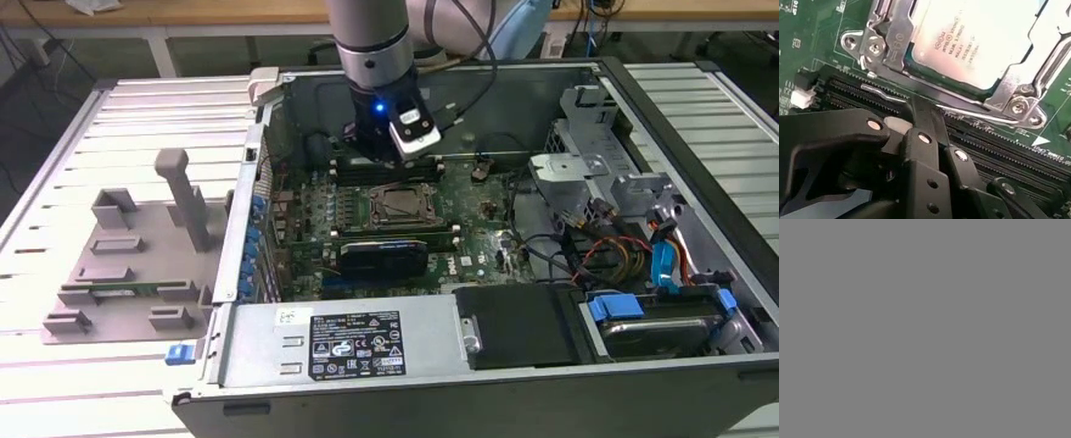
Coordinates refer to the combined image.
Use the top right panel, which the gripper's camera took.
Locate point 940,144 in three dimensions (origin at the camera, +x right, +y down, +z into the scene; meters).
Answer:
(0.006, 0.014, 0.132)

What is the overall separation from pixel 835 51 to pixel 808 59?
0.050 feet

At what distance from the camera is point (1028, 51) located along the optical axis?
14.2 cm

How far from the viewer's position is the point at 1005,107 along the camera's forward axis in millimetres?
157

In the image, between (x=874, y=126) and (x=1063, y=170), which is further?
(x=1063, y=170)

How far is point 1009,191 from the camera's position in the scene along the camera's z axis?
0.397ft

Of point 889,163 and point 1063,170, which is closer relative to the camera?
point 889,163

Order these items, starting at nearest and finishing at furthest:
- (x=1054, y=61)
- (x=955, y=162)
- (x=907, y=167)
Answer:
(x=907, y=167) → (x=955, y=162) → (x=1054, y=61)

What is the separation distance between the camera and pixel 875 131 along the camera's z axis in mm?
111

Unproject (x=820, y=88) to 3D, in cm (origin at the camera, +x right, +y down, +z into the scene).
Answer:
(-4.9, -1.0, 15.5)

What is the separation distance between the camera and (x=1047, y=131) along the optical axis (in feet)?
0.547

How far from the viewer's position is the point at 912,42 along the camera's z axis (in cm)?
14.6

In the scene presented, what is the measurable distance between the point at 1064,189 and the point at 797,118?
141mm

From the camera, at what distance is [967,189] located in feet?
0.349

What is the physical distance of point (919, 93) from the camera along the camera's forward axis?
0.537 feet

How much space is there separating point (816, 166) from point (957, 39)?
0.080m
